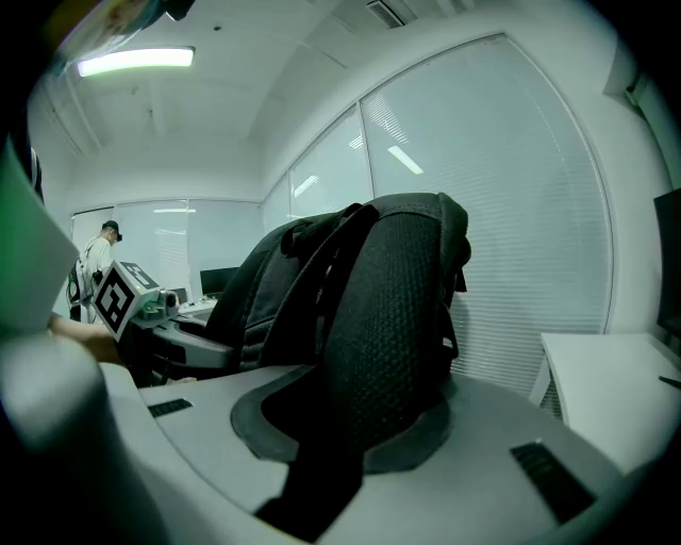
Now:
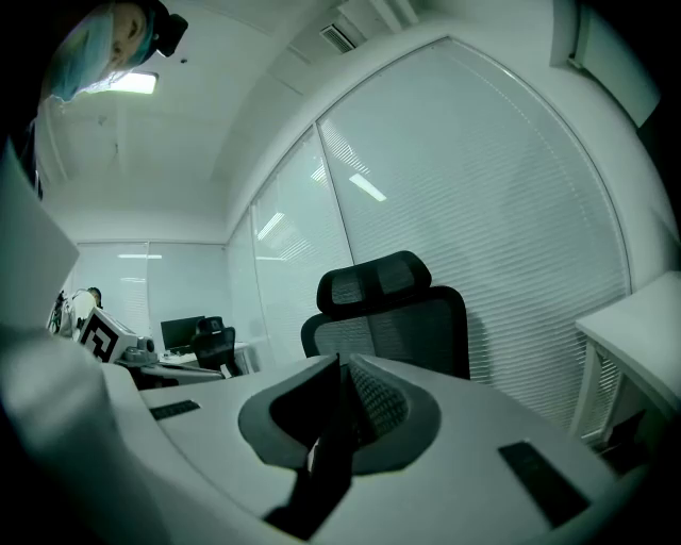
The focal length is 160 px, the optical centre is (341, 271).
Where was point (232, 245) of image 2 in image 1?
[268, 204]
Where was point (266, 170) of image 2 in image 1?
[306, 139]
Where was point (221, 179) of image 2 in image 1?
[257, 138]
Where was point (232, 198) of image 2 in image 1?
[268, 159]
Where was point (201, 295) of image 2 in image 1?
[237, 248]
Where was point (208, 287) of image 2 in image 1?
[243, 242]
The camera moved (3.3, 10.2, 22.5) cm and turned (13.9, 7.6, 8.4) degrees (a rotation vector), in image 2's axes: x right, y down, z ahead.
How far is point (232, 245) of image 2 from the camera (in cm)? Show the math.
Match in image 1: (268, 204)
Lens distortion: too large to triangulate
Depth ≈ 228.6 cm
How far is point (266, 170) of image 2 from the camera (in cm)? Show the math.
Match in image 1: (306, 139)
Lens distortion: too large to triangulate
Depth ≈ 156.7 cm
